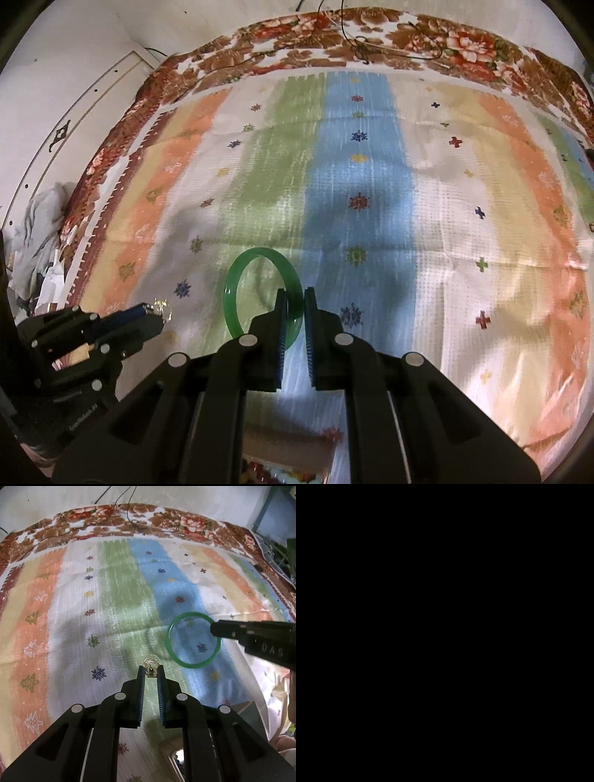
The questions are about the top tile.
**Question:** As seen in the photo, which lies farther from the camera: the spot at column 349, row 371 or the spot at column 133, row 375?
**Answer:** Probably the spot at column 133, row 375.

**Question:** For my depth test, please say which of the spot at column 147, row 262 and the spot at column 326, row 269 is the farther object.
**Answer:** That's the spot at column 147, row 262.

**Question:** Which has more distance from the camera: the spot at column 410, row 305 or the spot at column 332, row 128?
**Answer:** Looks like the spot at column 332, row 128.

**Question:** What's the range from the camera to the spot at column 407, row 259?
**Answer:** The spot at column 407, row 259 sits about 199 mm away.

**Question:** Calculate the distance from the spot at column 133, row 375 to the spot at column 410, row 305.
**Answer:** I'd say 334 mm.

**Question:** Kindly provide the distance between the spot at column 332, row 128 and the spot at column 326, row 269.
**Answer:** Roughly 206 mm.

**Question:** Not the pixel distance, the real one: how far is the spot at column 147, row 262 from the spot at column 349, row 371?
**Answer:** Somewhere around 311 mm.

